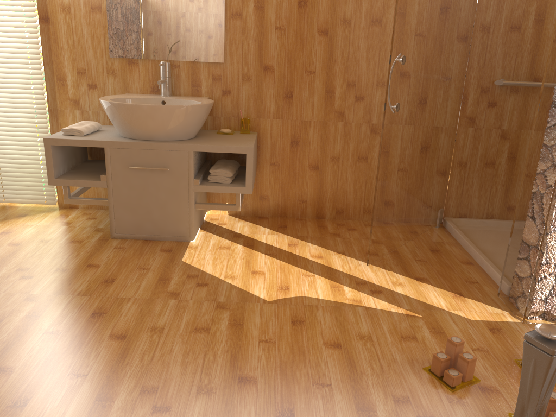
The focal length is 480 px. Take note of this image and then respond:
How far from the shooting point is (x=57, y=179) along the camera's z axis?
2.67 m

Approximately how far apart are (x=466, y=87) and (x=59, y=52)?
2.50m

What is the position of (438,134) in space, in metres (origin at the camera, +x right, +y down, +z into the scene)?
(0.95, -0.44, 2.83)

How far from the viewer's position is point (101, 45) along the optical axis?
292cm

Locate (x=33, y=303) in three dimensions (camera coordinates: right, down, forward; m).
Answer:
(-1.05, 0.41, 2.07)

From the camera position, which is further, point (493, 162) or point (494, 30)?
point (493, 162)

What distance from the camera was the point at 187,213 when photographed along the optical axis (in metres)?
2.73

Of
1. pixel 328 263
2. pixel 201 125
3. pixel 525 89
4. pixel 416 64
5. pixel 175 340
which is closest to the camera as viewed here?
pixel 175 340

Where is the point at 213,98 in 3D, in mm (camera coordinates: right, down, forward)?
(-403, -689, 3015)

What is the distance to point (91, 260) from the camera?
2495 mm

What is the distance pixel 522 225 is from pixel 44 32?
112 inches

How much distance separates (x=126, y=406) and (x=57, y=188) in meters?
2.10

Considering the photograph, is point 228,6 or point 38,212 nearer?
point 228,6

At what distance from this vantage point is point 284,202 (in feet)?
10.6

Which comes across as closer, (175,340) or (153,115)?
(175,340)

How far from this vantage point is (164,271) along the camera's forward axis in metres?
2.41

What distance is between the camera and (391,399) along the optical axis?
1.59 metres

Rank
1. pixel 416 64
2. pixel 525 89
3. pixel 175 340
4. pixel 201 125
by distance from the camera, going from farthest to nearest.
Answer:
pixel 525 89
pixel 201 125
pixel 416 64
pixel 175 340

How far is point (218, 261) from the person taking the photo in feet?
8.35

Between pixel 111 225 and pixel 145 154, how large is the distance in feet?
1.55

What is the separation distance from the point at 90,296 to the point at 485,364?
5.44 feet

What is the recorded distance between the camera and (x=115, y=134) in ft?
9.15

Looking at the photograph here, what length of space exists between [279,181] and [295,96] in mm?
557
